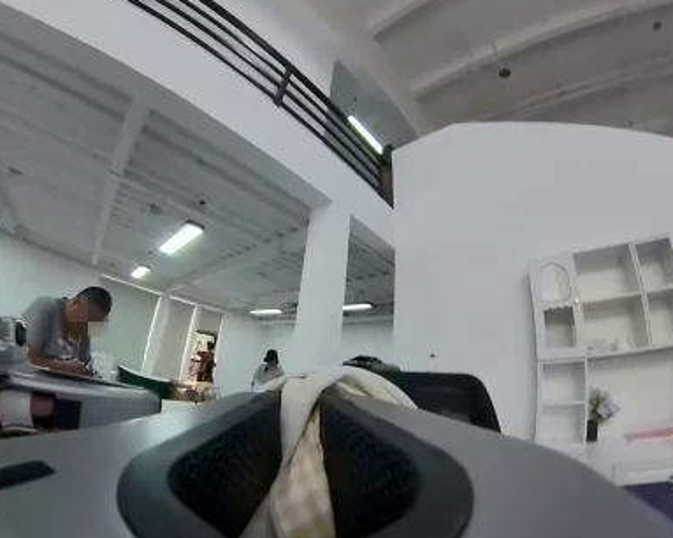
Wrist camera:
<question>What's the 3D distance the surface at [417, 145] to the surface at [181, 299] in meters?</question>
<answer>about 5.57 m</answer>
<question>which is deeper the surface at [332, 282] or the surface at [181, 299]</question>
<answer>the surface at [181, 299]</answer>
<question>What distance separates the surface at [74, 241] from the camera in meters?</question>
<answer>about 3.44 m</answer>
<question>Checking: how far is the surface at [199, 185] from the surface at [378, 21] in meters?</question>
<answer>about 3.96 m</answer>
<question>Estimate how far from the lens the surface at [150, 157] is. Use meters.</question>
<answer>about 1.83 m</answer>
<question>Estimate depth: the surface at [378, 21]. Use meters.</question>
<answer>about 3.34 m</answer>
<question>What's the distance to the surface at [417, 145] from the camera position in meters?</question>
<answer>about 2.91 m</answer>
<question>Where along the depth axis is the surface at [199, 185], counting from the camera in meters?</question>
<answer>about 2.23 m</answer>
